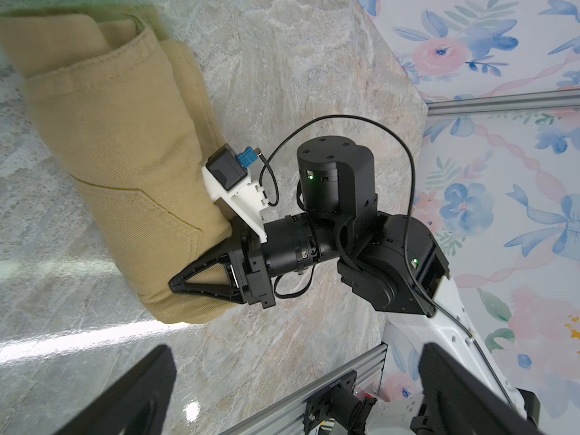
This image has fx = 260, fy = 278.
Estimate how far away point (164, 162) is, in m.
0.193
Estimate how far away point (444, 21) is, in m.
0.502
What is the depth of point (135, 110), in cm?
17.6
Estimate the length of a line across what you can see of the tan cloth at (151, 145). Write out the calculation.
True size ≈ 14.1 cm
Edges: (74, 179), (215, 118)
Apparent size = √((215 - 74)² + (179 - 118)²) = 154 px
